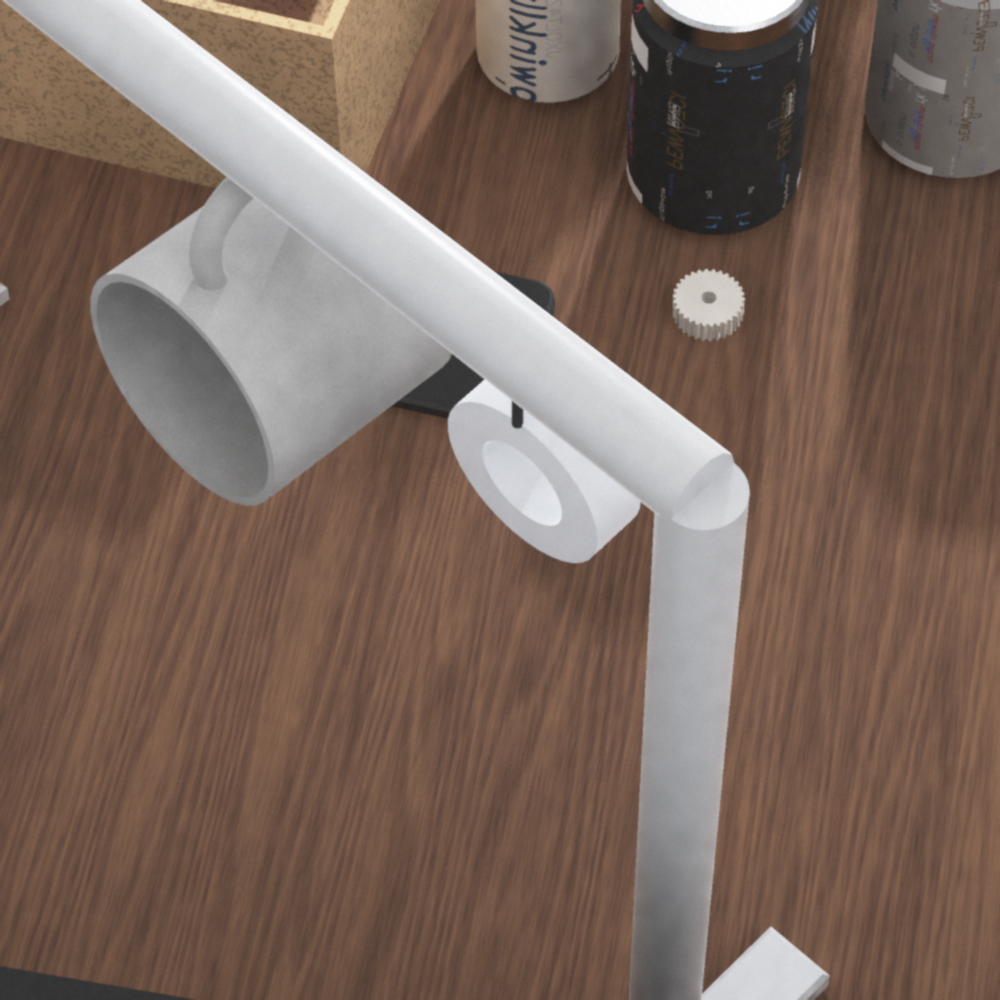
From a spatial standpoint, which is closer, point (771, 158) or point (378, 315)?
point (378, 315)

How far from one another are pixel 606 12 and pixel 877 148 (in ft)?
0.452

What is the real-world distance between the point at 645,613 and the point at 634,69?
236 millimetres

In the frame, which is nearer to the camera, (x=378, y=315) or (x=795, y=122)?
(x=378, y=315)

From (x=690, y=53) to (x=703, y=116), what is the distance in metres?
0.036

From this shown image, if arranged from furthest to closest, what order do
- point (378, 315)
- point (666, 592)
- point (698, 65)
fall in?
point (698, 65), point (378, 315), point (666, 592)

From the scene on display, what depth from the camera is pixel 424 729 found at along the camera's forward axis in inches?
52.43

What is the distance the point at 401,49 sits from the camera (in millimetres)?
1500

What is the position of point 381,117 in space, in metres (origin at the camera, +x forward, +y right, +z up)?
(1.494, -0.053, 0.172)

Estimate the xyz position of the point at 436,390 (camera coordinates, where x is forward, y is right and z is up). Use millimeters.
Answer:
(1414, -27, 47)

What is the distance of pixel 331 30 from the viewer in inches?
54.31

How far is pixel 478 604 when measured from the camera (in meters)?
1.364

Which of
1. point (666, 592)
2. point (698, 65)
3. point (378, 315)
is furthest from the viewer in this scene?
point (698, 65)

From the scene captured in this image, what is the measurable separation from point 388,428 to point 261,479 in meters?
0.364

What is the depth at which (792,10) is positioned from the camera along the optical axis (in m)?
1.362

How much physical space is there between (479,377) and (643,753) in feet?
1.400

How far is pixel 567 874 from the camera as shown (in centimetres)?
129.5

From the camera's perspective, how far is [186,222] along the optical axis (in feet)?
3.381

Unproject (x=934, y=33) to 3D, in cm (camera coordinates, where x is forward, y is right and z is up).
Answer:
(140.6, 18.4, 19.8)

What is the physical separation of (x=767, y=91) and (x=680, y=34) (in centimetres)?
4.8

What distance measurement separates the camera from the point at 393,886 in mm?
1293

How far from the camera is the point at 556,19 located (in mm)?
1459

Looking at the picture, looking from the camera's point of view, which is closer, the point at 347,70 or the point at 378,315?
the point at 378,315
